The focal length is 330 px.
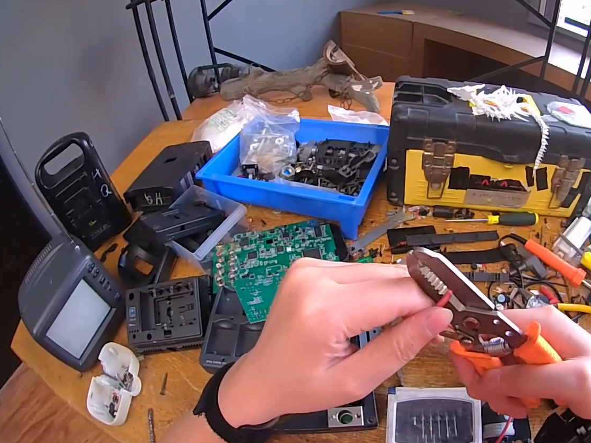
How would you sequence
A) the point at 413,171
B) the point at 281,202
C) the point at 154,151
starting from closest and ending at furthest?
1. the point at 413,171
2. the point at 281,202
3. the point at 154,151

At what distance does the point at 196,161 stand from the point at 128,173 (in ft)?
0.812

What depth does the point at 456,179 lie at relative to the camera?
1.459 ft

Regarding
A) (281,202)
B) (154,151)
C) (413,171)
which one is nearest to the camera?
(413,171)

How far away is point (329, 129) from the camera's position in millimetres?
601

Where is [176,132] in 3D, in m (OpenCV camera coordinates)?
(-0.356, -0.250, 0.878)

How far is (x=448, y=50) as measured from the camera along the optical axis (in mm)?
1240

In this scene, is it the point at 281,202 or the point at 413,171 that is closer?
the point at 413,171

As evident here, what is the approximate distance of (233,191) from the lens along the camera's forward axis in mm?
542

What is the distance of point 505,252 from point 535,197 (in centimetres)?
11.3

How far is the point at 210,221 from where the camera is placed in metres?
0.527

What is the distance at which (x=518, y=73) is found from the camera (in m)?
0.922

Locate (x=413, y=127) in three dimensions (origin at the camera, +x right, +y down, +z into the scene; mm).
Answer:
(155, -131, 415)

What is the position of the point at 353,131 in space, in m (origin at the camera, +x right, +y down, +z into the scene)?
(0.101, -0.167, 0.585)

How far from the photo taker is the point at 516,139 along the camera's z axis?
1.198 feet

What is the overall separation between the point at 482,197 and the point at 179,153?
1.930ft

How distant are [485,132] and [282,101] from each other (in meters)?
0.804

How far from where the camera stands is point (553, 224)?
0.427 metres

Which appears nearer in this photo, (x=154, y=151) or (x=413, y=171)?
(x=413, y=171)

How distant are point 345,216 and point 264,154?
209mm

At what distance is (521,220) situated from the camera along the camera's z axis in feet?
1.418

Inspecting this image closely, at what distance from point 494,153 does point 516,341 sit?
0.346m

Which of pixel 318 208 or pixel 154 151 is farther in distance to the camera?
pixel 154 151
